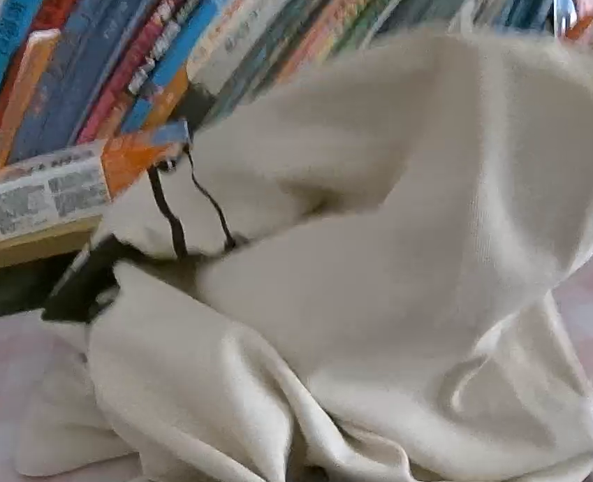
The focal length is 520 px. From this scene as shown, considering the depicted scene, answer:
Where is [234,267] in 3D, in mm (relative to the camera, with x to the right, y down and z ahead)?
(-23, 10, 193)

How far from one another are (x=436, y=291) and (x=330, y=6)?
0.918 feet

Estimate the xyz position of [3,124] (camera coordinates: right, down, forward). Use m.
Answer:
(-0.214, -0.097, 0.336)

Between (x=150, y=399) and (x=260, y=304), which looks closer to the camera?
(x=150, y=399)

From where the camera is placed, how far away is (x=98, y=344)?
0.174m

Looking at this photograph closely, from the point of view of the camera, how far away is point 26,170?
0.317 metres

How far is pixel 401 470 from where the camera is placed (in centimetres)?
13.1

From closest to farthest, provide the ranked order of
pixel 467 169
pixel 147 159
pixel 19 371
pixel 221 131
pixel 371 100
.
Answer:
pixel 467 169 < pixel 371 100 < pixel 221 131 < pixel 19 371 < pixel 147 159

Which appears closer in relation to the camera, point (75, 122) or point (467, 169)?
point (467, 169)

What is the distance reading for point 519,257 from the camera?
0.465ft

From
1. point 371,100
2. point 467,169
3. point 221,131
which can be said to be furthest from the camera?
point 221,131

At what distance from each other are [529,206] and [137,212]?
0.509ft

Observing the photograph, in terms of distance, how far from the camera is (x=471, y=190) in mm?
141

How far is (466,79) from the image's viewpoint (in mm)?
148

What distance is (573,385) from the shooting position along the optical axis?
0.546ft

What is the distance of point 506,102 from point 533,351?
9.1cm

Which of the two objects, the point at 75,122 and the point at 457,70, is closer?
the point at 457,70

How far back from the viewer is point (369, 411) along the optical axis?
14.9 centimetres

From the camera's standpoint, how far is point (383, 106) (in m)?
0.173

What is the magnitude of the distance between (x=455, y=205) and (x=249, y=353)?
0.246ft

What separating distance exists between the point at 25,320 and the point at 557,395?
0.980 ft

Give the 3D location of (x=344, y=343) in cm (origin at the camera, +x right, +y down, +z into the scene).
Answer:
(1.5, 3.1, 15.5)

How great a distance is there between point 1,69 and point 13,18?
0.128 ft
